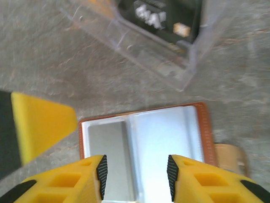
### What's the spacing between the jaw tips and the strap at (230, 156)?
0.100m

